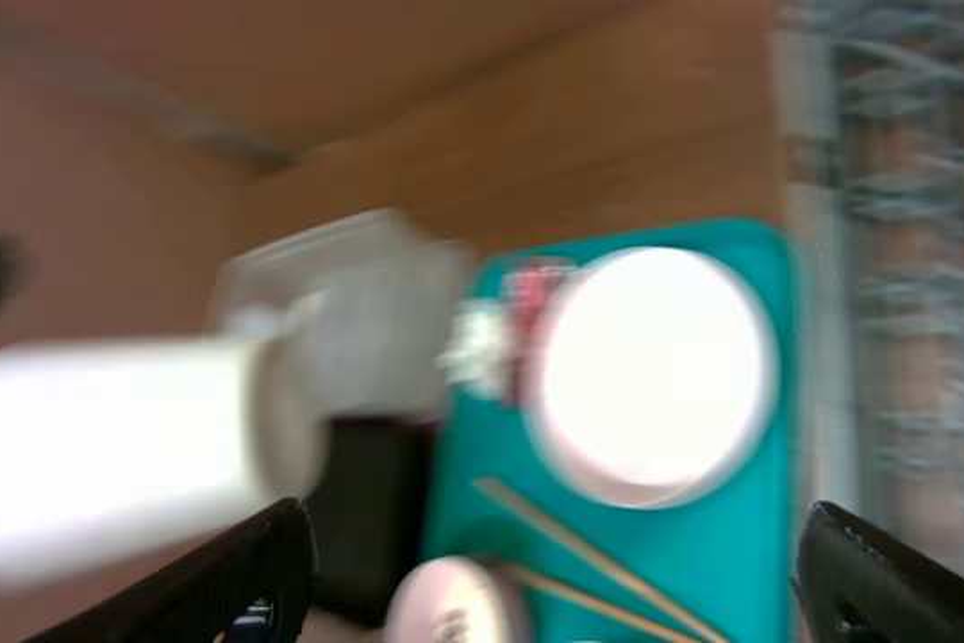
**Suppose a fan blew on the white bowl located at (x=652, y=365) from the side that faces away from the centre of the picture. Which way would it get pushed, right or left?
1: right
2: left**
2: left

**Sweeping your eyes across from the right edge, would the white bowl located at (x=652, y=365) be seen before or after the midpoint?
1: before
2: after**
1: before

